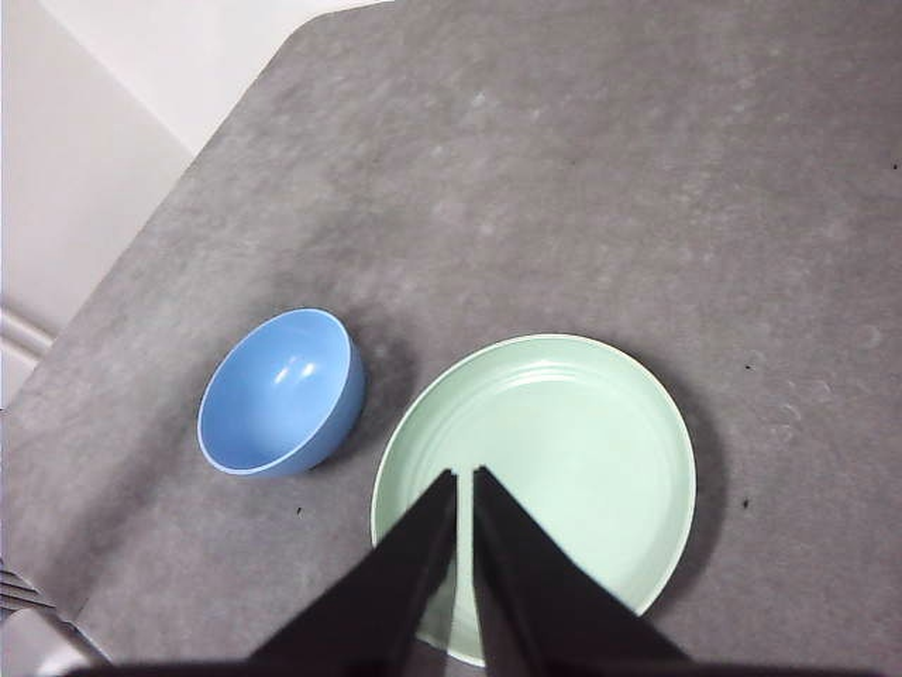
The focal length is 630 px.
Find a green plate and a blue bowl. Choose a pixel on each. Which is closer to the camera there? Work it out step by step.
Green plate: at (568, 419), depth ≈ 40.6 cm
Blue bowl: at (283, 398), depth ≈ 52.3 cm
Depths: 40.6 < 52.3
Answer: green plate
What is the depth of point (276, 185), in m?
0.732
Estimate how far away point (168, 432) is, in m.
0.579
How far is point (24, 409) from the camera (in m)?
0.708
